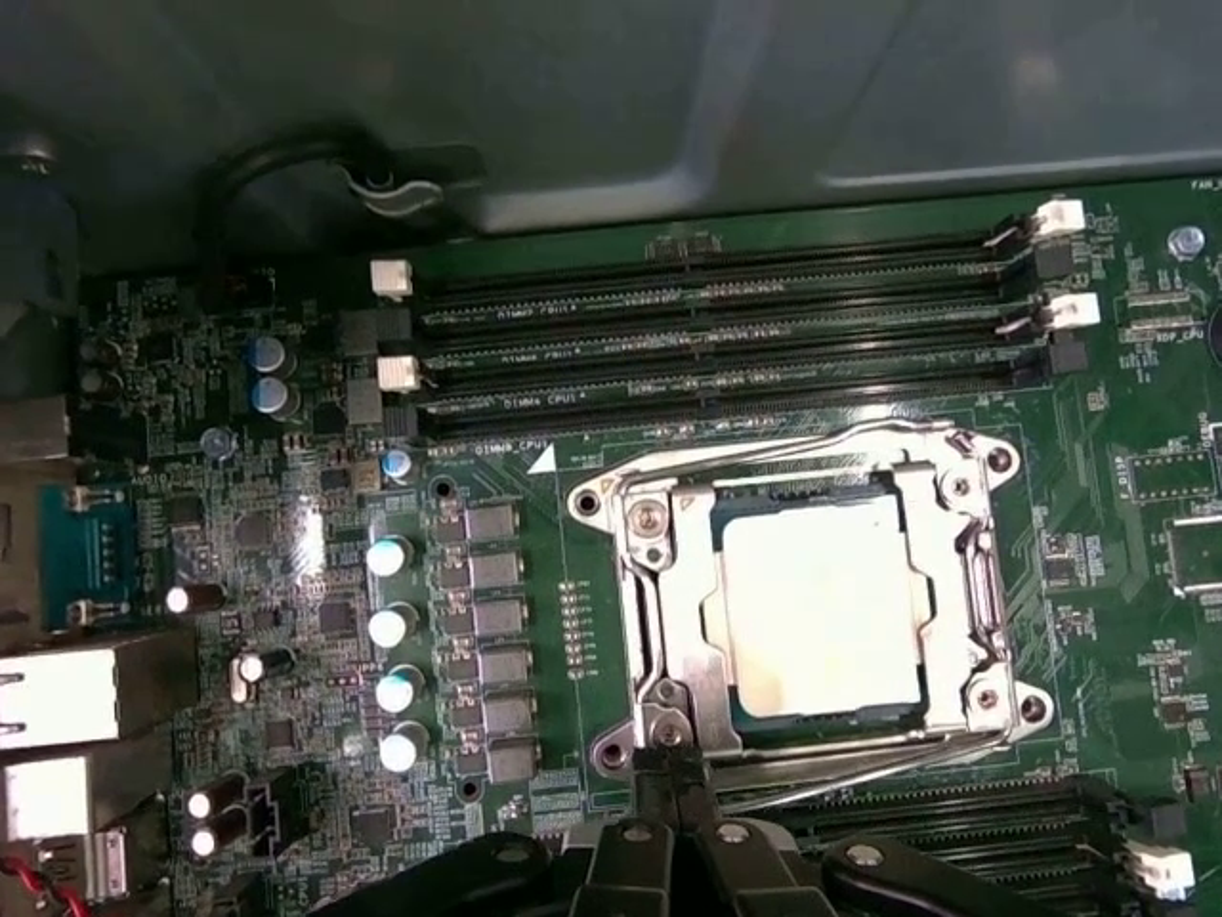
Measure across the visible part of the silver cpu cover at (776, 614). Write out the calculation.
Actual size ≈ 8.3 cm
Edge pixels: (624, 635), (999, 585)
Size in the image = √((999 − 624)² + (635 − 585)²) = 378 px
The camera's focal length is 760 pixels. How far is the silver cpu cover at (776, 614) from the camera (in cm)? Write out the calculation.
Depth = focal length × actual size / size in the image = 760 × 8.3 / 378 = 16.7 cm
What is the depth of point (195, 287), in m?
0.173
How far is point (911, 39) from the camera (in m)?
0.120
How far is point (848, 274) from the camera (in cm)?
17.4
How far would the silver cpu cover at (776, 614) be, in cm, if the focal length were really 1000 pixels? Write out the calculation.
Depth = focal length × actual size / size in the image = 1000 × 8.3 / 378 = 22.0 cm
